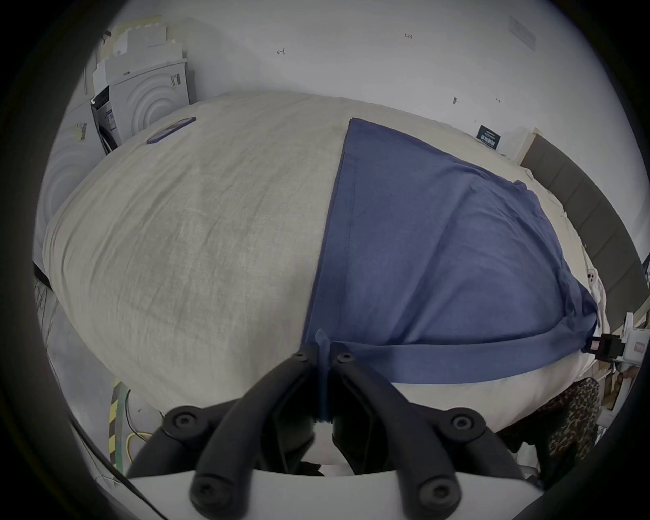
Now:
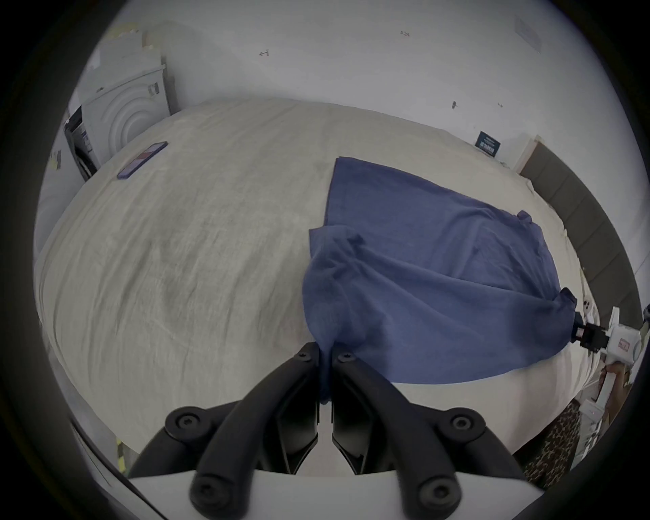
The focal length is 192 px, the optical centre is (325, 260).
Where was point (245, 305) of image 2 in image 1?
[277, 191]
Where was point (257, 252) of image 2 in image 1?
[288, 164]
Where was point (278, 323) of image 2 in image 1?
[305, 201]
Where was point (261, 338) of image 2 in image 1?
[289, 210]
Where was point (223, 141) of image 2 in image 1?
[250, 113]
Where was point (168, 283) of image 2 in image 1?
[205, 184]
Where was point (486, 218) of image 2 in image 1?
[481, 178]
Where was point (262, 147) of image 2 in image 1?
[286, 116]
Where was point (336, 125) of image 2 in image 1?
[347, 109]
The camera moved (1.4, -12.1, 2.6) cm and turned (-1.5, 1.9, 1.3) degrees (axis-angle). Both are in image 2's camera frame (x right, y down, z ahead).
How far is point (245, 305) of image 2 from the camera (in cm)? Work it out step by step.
Match in image 1: (277, 191)
Lens distortion: too large to triangulate
Depth ≈ 16.6 cm
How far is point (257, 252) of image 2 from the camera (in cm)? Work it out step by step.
Match in image 1: (288, 164)
Lens distortion: too large to triangulate
Depth ≈ 19.8 cm
